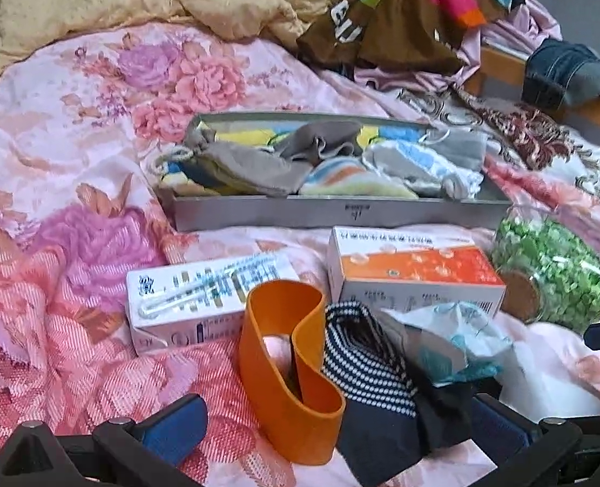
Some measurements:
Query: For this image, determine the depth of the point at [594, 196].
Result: Roughly 18.3 in from the viewpoint.
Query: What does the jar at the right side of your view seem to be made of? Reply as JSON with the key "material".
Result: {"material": "clear glass or plastic"}
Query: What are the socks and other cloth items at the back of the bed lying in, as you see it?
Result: They are lying in a shallow grey tray.
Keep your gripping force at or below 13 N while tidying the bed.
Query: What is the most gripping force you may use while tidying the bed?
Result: 13 N
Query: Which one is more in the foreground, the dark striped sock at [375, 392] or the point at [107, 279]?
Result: Going with the dark striped sock at [375, 392].
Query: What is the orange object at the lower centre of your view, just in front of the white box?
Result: It is a bent, open orange band or holder with a smooth surface.
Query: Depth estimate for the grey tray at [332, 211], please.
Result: It's about 14.8 in away.
